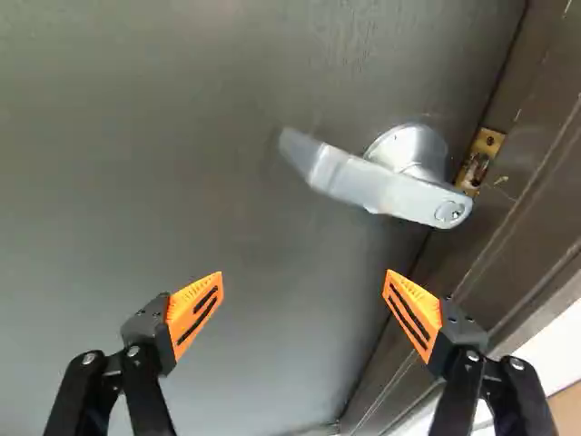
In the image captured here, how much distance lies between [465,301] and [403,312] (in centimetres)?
12.1

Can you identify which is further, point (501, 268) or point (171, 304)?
point (501, 268)

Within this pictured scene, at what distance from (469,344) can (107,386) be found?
184mm

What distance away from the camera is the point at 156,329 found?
0.115 meters

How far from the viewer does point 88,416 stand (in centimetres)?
8.1

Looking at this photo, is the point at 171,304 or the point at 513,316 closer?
the point at 171,304

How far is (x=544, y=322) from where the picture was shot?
0.176 metres

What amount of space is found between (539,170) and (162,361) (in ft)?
0.881

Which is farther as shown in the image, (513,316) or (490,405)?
(513,316)

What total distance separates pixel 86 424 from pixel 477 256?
282mm

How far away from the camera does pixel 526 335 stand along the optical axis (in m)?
0.187

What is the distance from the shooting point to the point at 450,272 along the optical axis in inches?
8.97

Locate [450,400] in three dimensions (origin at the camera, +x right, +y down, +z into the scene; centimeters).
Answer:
(6.1, 6.9, 8.5)

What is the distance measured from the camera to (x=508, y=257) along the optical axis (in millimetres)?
177

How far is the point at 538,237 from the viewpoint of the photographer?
15.6cm

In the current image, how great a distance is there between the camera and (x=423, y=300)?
0.138 m

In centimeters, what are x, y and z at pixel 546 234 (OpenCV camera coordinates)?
(18.0, 0.5, 15.1)
